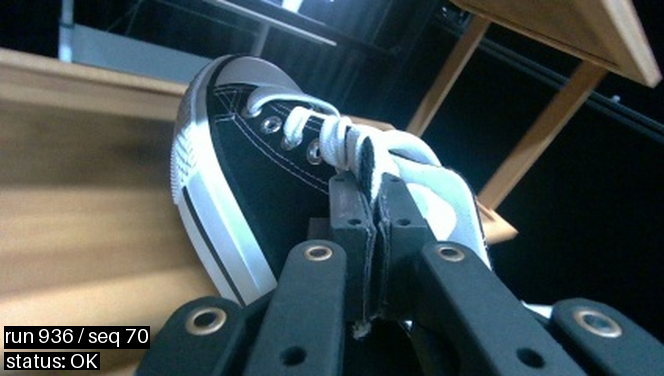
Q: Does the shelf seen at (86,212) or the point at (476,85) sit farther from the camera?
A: The point at (476,85), by depth.
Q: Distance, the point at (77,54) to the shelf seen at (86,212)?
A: Around 61.3 inches, point to point.
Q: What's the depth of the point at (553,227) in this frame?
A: About 41.4 inches from the camera.
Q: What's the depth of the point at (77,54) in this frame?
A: Approximately 52.1 inches.
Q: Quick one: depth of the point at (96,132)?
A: Depth: 8.2 inches.
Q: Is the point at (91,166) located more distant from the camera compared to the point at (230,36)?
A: No.
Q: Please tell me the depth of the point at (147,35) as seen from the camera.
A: 60.1 inches.
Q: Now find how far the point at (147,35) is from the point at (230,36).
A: About 14.3 inches, straight-line.
